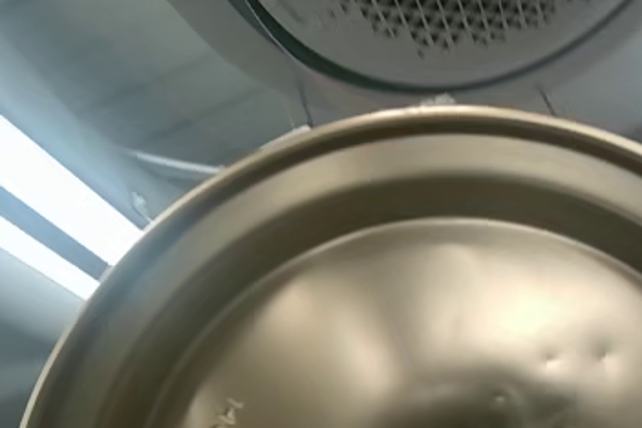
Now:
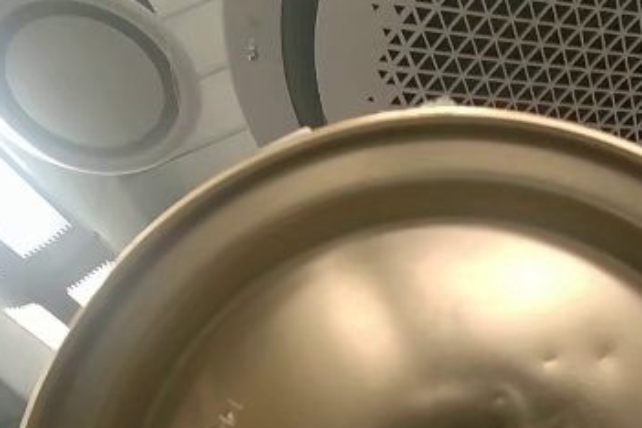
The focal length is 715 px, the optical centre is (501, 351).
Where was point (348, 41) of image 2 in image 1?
out of view
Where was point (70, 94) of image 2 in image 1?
out of view
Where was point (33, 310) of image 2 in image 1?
out of view
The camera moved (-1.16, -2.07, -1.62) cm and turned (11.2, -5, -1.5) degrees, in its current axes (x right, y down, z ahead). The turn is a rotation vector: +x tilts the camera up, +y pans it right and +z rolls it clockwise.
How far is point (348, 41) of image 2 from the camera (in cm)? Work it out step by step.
Match in image 1: out of view, so can't triangulate
Depth by eye ≈ 76.1 cm
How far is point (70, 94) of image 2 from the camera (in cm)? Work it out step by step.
Match in image 1: out of view, so can't triangulate
Depth by eye ≈ 107.9 cm
